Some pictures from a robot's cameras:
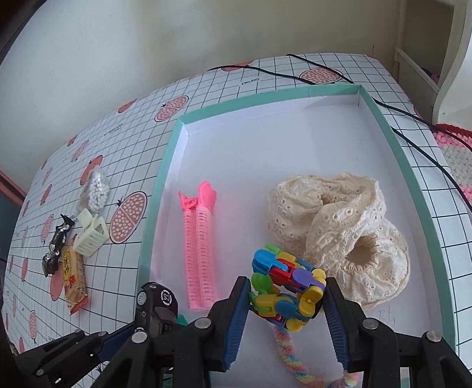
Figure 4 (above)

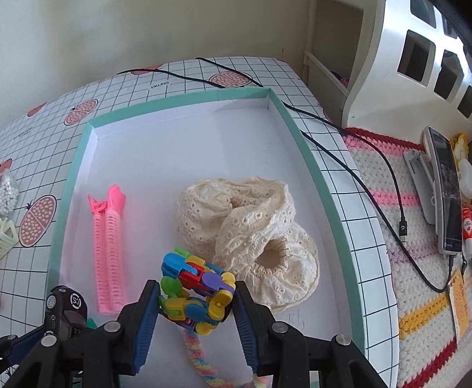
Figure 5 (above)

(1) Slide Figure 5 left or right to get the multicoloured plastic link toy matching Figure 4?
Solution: Right
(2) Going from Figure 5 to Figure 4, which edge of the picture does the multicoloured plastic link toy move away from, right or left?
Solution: Left
